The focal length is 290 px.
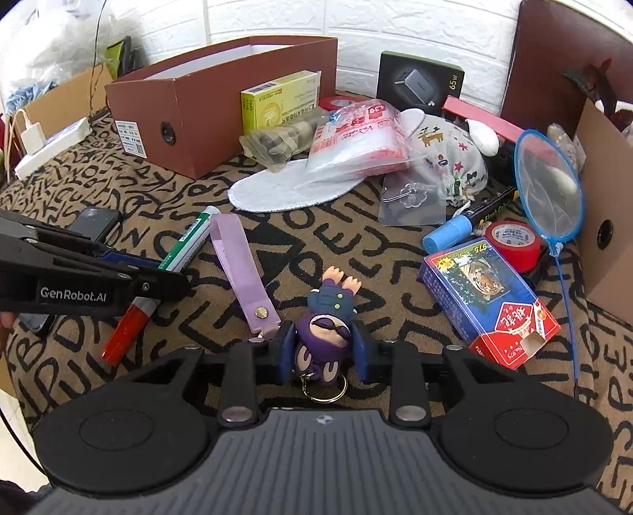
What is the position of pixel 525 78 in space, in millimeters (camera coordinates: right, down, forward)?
(292, -258, 296)

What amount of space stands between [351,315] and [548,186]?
0.689 ft

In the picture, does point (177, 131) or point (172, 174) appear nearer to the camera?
point (177, 131)

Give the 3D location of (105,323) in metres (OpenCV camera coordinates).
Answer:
(-0.153, 0.046, 0.161)

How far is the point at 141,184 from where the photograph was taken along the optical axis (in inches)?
10.76

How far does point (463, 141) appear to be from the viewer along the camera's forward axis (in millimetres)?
221

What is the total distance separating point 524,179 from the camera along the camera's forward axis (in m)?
0.187

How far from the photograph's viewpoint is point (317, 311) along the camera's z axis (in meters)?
0.140

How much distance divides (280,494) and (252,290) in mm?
144

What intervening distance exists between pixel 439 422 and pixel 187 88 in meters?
0.280

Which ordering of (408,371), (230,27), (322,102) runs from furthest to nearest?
(230,27), (322,102), (408,371)

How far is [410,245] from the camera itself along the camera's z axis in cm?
21.3

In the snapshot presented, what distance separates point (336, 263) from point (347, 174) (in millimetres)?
88

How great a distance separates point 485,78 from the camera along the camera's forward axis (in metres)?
0.345

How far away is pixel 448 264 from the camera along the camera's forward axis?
0.177m

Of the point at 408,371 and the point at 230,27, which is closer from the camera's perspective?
the point at 408,371

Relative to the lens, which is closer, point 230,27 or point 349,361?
point 349,361

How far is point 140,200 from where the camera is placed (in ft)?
0.815

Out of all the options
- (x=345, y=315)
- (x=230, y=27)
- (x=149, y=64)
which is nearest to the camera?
(x=345, y=315)

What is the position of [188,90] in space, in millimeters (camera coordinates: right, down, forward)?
(-120, -146, 210)

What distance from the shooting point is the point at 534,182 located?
19.5 cm

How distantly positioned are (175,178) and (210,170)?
41 millimetres

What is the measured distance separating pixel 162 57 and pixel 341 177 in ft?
2.765
